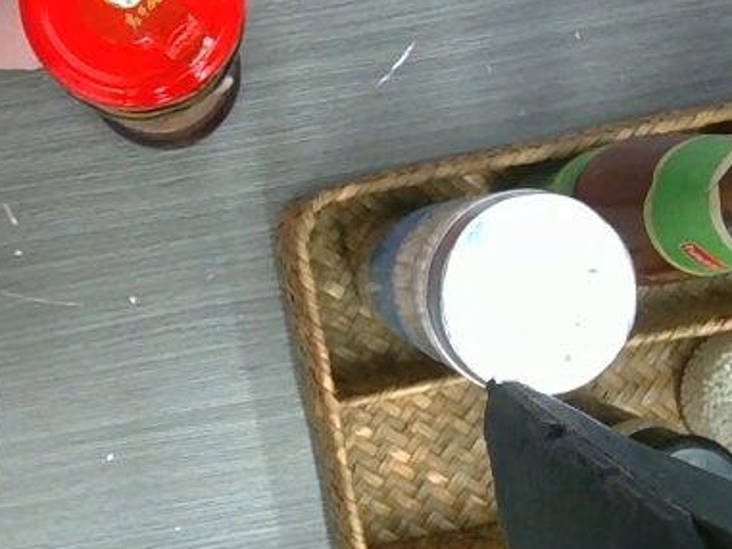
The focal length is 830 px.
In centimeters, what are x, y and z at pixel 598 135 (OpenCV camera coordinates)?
(8.8, -5.4, 33.8)

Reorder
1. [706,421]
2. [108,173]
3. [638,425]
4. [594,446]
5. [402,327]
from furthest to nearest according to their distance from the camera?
[706,421] → [108,173] → [638,425] → [402,327] → [594,446]

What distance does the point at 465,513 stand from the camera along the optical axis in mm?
395

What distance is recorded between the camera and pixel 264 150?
37.4cm

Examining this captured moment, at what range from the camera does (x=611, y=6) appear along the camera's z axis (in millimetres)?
397

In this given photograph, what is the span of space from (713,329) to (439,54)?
163 mm

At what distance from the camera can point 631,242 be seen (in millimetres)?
277

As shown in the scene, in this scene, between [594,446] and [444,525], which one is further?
[444,525]

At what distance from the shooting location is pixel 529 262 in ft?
0.77

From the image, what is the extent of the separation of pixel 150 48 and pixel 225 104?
0.10m

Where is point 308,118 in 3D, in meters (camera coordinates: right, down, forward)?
(-0.027, -0.071, 0.377)

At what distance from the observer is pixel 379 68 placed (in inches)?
14.99

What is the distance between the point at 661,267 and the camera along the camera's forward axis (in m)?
0.28

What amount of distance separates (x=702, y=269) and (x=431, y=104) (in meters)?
0.16

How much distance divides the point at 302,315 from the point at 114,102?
127 millimetres

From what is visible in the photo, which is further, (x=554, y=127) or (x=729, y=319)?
(x=554, y=127)

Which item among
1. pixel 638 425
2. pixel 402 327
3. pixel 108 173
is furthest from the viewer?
pixel 108 173

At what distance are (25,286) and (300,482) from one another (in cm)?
15.5

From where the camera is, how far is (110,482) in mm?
369

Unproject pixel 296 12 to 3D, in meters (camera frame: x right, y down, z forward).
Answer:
(-0.032, -0.118, 0.374)

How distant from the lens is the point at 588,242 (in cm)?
23.8

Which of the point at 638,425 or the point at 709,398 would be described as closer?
the point at 638,425

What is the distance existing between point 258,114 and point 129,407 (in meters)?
0.15
